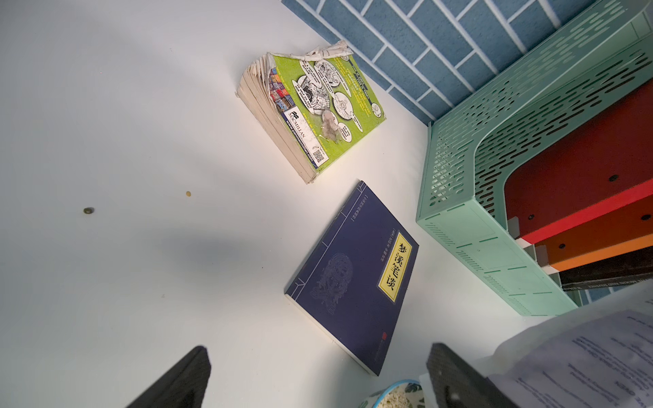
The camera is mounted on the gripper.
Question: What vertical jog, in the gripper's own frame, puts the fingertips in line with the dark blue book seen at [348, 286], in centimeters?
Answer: down: 9.3 cm

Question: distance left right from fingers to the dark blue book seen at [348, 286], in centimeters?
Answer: right: 3.3 cm

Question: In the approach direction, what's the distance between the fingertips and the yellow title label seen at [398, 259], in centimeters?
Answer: 19.2 cm

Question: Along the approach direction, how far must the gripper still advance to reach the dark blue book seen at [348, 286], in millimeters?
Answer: 136 mm

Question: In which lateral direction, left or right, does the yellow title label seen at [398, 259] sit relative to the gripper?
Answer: right

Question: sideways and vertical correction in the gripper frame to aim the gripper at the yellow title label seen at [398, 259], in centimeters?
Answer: right: 10.8 cm and down: 10.1 cm

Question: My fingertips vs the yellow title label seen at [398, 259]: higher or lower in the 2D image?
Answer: lower

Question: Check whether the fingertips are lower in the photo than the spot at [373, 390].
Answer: no

